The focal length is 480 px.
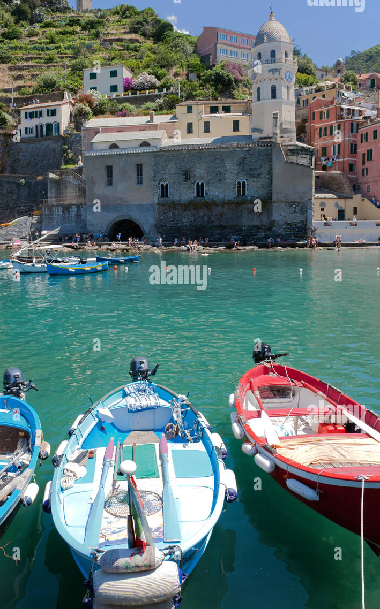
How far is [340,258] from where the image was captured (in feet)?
128

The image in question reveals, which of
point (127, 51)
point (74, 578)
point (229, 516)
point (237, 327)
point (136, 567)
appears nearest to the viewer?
point (136, 567)

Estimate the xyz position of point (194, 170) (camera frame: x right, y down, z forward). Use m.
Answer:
(0.44, -13.78, 49.48)

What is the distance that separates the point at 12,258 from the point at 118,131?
24123 mm

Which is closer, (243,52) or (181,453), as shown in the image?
(181,453)

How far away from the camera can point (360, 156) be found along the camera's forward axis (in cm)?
5418

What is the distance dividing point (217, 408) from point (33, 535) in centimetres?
455

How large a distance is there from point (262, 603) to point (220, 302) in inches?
663

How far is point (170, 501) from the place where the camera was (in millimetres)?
5432

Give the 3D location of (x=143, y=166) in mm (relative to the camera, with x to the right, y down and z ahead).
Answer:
(-4813, -14457, 49970)

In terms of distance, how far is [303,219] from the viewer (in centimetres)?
4805

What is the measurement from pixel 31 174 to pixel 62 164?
4.97m

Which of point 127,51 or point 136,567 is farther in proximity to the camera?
point 127,51

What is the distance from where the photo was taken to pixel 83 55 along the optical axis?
7604 cm

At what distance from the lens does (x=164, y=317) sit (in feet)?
61.2

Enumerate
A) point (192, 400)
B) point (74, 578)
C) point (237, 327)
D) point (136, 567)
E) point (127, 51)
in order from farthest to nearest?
point (127, 51)
point (237, 327)
point (192, 400)
point (74, 578)
point (136, 567)

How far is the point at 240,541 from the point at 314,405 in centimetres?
312

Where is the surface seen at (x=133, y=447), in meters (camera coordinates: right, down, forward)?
(-0.84, 2.12, 7.13)

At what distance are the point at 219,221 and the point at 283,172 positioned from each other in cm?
798

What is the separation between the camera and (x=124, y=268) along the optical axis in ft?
115

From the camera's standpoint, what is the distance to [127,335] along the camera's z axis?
1584cm

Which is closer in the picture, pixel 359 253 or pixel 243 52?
pixel 359 253

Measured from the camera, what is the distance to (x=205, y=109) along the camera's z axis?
54.2m
